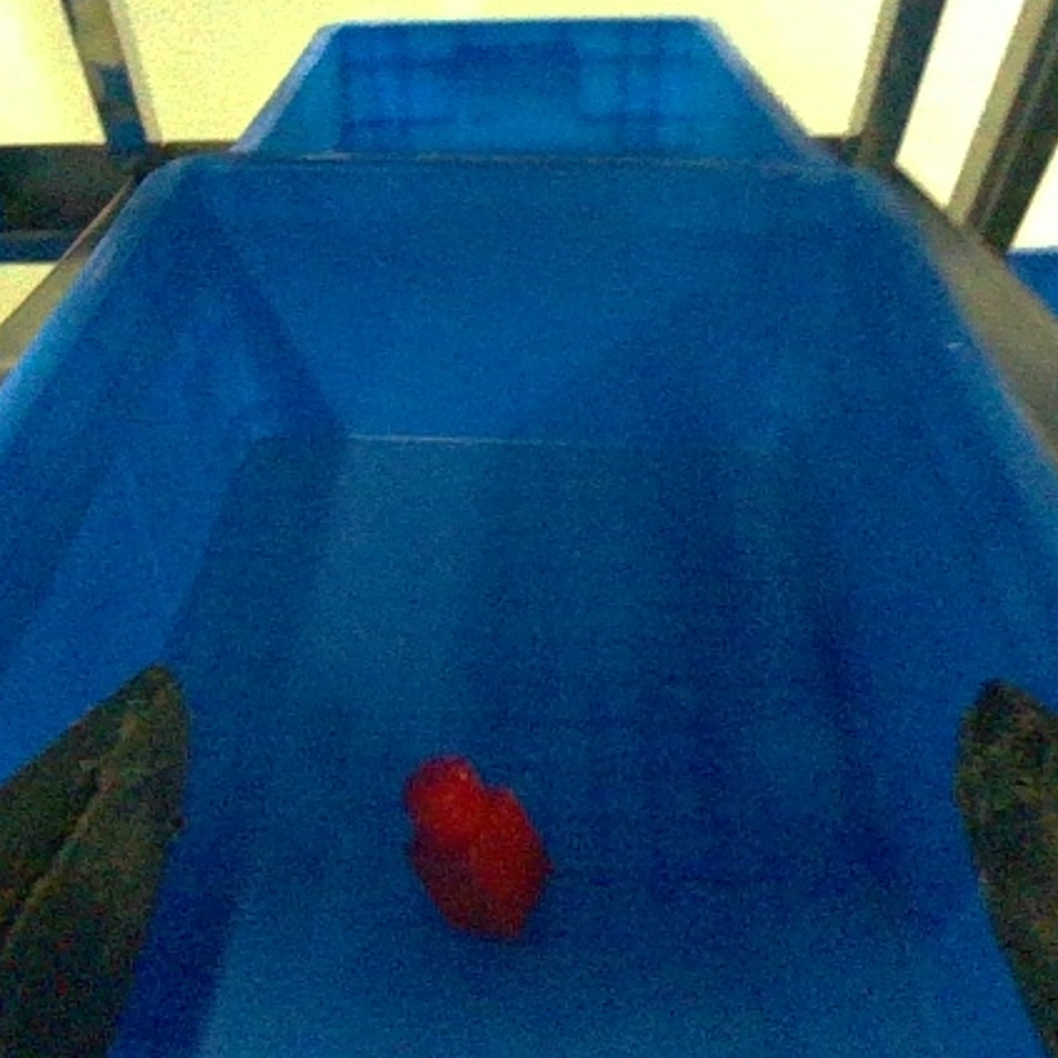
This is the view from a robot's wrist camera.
width across the red block near x=478, y=846: 0.040 m
direct distance the blue box near x=36, y=508–the red block near x=478, y=846: 0.176 m
the red block near x=478, y=846 depth (from camera): 0.317 m
